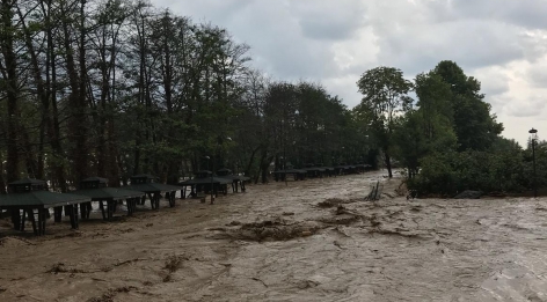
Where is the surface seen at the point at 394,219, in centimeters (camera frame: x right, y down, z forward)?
(494, 279, 2112)

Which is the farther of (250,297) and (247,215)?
(247,215)

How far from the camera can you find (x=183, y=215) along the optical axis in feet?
87.8

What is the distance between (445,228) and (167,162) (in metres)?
24.9

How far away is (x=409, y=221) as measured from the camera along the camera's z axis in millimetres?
20210

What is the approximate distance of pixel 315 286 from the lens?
33.7ft

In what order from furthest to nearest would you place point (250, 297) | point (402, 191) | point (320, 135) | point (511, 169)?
point (320, 135)
point (402, 191)
point (511, 169)
point (250, 297)

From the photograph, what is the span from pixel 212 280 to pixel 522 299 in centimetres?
594

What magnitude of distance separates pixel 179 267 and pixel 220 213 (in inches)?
587

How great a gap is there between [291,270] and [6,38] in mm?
10479

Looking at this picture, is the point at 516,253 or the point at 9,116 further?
the point at 9,116

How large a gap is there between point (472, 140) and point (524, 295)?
56.3 metres

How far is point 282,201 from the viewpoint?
110 feet

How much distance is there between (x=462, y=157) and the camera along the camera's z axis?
34637 mm

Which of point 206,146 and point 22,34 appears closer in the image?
point 22,34

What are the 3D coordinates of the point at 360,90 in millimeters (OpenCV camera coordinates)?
(10233, -7052, 60671)

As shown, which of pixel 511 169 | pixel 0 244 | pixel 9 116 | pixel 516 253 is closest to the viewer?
pixel 516 253

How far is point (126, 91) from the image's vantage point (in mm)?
35718

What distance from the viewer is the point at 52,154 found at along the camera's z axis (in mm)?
19256

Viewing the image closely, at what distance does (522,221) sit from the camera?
1853 cm

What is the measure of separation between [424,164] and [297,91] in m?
36.1

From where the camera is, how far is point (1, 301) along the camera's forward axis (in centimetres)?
892

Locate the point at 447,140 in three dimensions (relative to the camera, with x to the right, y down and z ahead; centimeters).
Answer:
(1633, -97, 4867)
